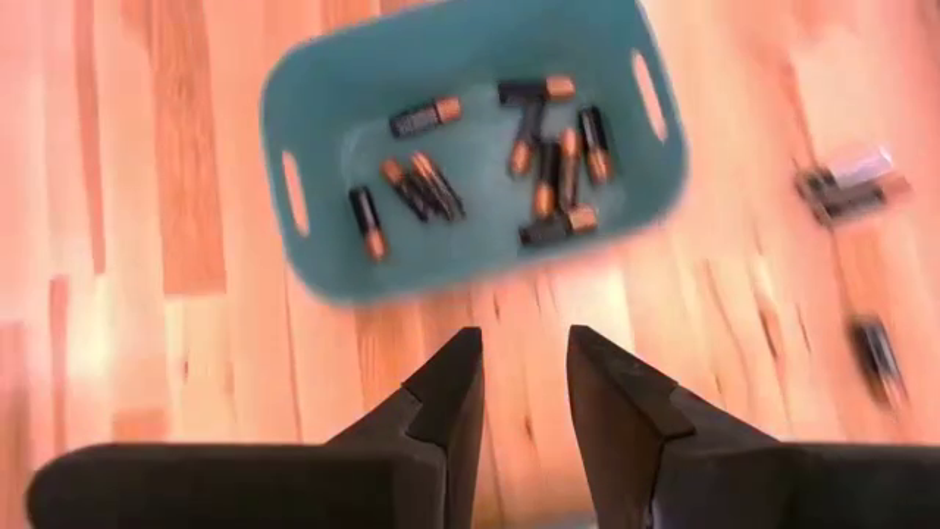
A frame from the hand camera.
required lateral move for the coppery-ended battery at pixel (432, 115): Left.
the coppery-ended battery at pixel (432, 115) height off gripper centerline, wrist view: 4.2 cm up.
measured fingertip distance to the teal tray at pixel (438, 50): 22.9 cm.
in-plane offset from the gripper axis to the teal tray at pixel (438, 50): 3.5 cm left; 7.9 cm up.
